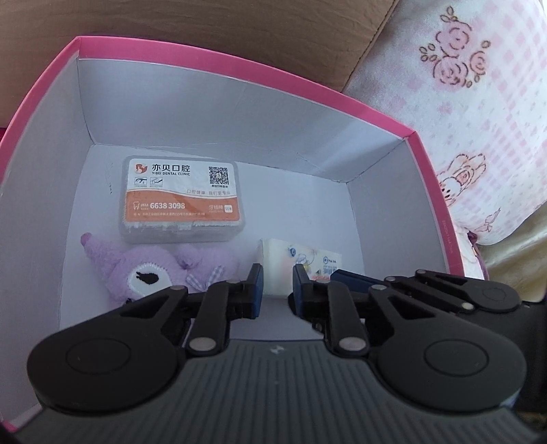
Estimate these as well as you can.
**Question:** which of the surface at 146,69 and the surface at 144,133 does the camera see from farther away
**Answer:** surface at 144,133

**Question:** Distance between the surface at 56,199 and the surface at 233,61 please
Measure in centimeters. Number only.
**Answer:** 14.5

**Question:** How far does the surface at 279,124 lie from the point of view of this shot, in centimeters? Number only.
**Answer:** 19.5

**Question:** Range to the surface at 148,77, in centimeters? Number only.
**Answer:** 13.3

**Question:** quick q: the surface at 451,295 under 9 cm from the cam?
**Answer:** Nope.

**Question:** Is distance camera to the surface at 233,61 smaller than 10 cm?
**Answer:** Nope.

